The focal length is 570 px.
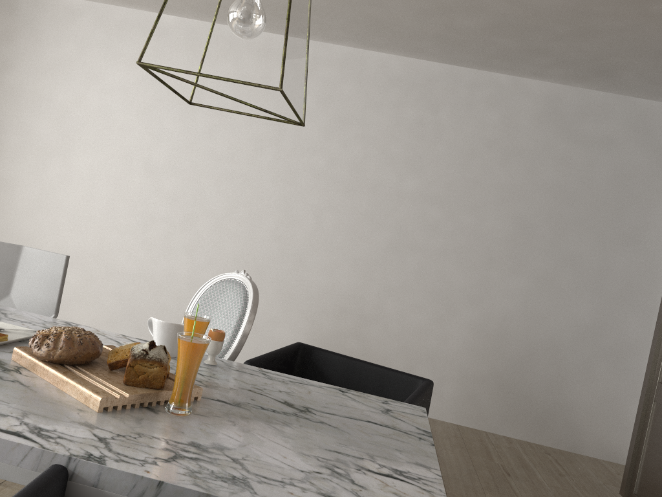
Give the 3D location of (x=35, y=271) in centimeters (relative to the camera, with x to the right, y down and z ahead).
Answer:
(-115, 9, 223)

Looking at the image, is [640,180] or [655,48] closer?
[655,48]

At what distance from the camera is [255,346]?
4010 millimetres

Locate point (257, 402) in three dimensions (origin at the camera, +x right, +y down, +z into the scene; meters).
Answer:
(-0.18, 0.37, 1.39)

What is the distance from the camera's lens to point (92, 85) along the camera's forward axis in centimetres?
418

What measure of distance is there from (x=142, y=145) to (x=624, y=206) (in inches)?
131

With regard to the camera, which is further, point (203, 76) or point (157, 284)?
point (157, 284)

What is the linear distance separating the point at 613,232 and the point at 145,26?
356cm

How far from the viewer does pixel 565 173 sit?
382 cm

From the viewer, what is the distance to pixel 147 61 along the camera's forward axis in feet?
13.6

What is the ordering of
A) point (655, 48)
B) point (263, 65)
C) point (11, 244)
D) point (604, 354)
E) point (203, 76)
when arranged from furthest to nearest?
point (263, 65) → point (604, 354) → point (655, 48) → point (11, 244) → point (203, 76)

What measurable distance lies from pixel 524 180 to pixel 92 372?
325 cm

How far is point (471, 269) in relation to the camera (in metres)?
3.87

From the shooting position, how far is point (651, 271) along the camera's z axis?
3.75 meters

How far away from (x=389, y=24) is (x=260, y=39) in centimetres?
104

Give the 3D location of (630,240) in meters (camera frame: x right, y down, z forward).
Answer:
(1.97, -0.05, 3.77)

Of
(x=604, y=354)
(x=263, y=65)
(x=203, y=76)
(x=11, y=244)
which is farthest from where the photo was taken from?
(x=263, y=65)

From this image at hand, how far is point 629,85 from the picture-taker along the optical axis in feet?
11.8

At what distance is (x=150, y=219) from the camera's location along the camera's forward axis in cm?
411

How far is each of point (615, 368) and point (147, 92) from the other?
3734mm

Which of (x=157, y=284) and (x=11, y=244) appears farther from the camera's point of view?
(x=157, y=284)

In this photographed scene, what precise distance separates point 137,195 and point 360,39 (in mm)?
1905

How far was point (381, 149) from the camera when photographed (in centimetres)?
395
